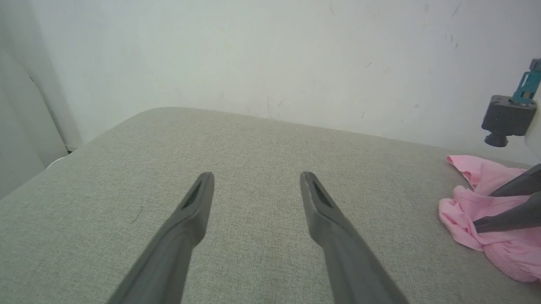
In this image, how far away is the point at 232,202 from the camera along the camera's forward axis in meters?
0.251

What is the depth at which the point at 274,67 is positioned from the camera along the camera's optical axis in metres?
0.592

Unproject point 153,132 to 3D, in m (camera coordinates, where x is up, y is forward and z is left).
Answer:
(0.036, 0.392, 0.215)

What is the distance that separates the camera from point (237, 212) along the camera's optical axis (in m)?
0.240

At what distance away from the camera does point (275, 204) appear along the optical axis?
0.253m

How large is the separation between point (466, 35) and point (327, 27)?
311mm

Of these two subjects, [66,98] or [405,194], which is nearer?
[405,194]

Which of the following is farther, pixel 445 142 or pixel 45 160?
pixel 45 160

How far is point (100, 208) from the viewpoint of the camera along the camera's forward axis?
9.16 inches

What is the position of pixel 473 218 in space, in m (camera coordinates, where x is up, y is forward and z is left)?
(-0.073, 0.232, -0.226)

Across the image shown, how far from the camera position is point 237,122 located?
46.1 centimetres

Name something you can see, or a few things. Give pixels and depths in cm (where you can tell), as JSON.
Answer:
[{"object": "garment", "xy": [502, 246], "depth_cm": 20.3}, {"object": "pink cloth", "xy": [483, 174]}]

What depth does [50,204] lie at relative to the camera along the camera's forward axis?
236 millimetres

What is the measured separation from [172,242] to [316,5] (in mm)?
589

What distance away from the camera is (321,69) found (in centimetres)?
57.5

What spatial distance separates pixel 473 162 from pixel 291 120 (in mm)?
427

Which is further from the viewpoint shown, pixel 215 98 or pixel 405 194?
pixel 215 98
